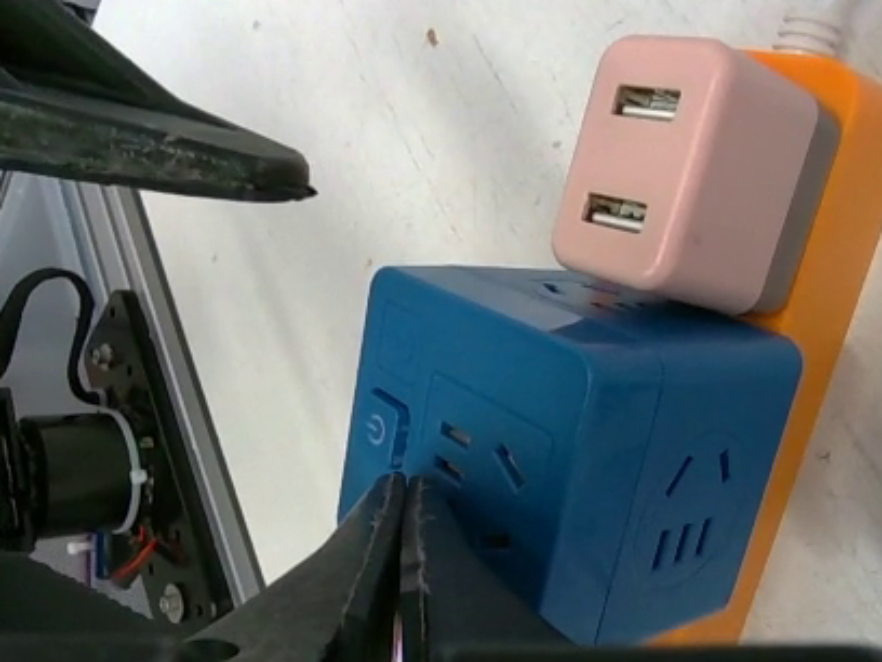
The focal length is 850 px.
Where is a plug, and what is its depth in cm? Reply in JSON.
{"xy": [699, 165], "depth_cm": 13.5}
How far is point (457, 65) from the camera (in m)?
0.277
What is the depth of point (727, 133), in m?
0.136
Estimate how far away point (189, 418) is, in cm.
41.7
